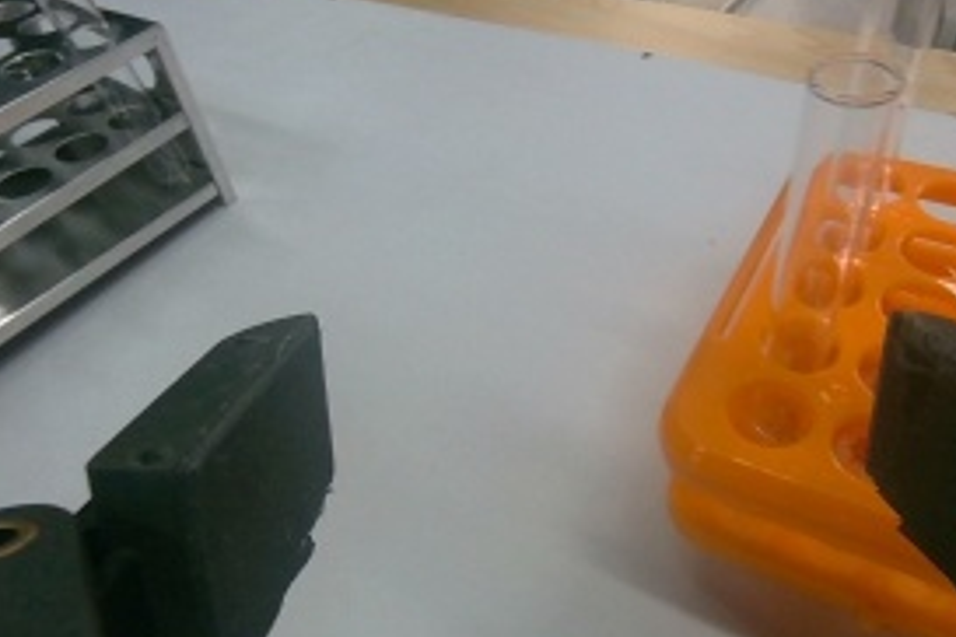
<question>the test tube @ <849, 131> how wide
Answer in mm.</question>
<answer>15 mm</answer>
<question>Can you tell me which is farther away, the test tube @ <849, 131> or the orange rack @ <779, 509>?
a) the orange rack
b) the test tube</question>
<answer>a</answer>
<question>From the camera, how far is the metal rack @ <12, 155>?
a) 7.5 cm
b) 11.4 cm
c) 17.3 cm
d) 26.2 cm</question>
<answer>d</answer>
